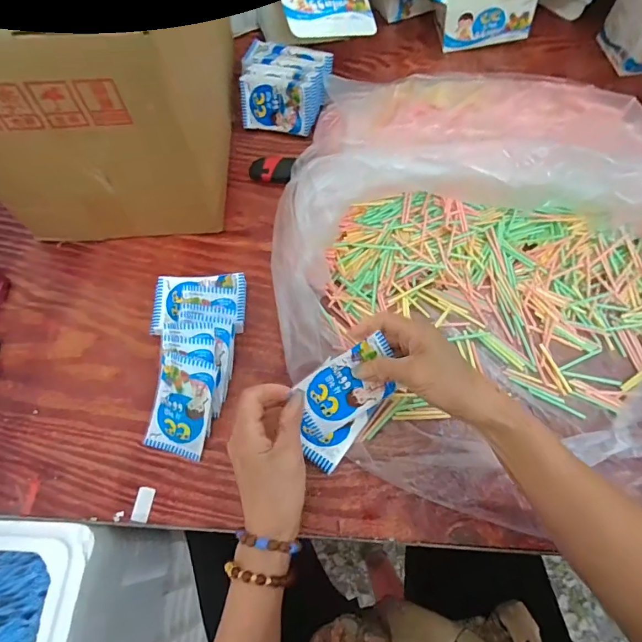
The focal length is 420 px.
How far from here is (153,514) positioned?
436 millimetres

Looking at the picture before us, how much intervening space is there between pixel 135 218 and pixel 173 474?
1.022 feet

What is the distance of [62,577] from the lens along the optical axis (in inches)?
15.37

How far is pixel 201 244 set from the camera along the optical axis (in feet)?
1.877

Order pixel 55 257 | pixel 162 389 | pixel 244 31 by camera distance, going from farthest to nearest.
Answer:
pixel 244 31 → pixel 55 257 → pixel 162 389

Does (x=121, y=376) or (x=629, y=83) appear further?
(x=629, y=83)

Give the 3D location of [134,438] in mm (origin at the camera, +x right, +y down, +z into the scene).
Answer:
(-206, 130, 467)

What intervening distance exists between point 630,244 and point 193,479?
22.67 inches

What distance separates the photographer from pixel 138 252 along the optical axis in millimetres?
570

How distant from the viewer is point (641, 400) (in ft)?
1.478

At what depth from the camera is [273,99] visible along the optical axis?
24.49 inches

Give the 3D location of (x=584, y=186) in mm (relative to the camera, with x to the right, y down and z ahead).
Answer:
(271, -139, 436)

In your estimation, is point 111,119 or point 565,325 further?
point 565,325

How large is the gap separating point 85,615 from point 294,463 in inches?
10.23

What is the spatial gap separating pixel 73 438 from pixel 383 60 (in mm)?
749

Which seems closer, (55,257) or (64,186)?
(64,186)

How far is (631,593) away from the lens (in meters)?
0.303

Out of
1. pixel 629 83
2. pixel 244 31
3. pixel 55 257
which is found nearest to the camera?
pixel 55 257

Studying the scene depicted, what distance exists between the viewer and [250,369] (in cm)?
49.4

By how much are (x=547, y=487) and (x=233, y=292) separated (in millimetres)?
365

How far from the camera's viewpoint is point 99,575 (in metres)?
0.424

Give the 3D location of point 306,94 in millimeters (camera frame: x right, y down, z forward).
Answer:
(-21, -324, 603)

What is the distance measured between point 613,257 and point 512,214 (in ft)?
0.420
